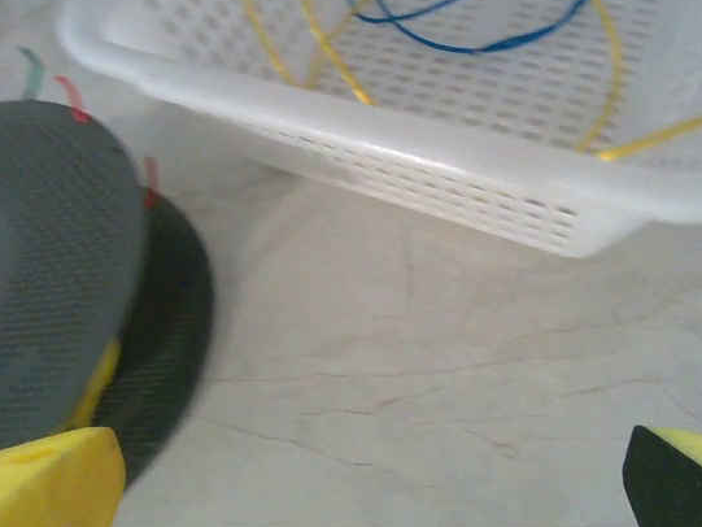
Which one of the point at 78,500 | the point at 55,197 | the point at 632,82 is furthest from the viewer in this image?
the point at 632,82

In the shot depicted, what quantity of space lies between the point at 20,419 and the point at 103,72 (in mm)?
125

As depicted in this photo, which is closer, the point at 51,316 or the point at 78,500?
the point at 78,500

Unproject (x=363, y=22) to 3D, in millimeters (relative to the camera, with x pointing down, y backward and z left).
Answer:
(-150, -317, -8)

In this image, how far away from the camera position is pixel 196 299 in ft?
0.81

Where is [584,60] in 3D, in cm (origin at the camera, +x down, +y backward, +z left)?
(-10.9, -26.8, -12.6)

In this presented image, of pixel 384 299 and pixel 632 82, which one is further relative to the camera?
pixel 632 82

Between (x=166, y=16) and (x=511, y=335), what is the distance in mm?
213

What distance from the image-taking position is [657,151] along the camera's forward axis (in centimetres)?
23.1

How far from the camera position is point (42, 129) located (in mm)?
235

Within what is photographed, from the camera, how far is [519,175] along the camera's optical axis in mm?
130

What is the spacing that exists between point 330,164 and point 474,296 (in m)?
0.09

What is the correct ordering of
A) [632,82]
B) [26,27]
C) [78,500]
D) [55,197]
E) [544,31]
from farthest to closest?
1. [26,27]
2. [544,31]
3. [632,82]
4. [55,197]
5. [78,500]

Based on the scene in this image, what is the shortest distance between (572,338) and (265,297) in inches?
5.52

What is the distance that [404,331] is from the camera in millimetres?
226

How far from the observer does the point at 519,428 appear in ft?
0.65

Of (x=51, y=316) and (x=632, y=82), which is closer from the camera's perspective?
(x=51, y=316)

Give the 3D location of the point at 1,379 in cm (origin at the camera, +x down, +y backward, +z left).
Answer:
(4.0, -17.8, 12.1)

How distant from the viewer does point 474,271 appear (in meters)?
0.23

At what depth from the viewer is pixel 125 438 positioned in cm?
22.4

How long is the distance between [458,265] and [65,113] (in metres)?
0.20

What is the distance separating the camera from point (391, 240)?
0.25 meters
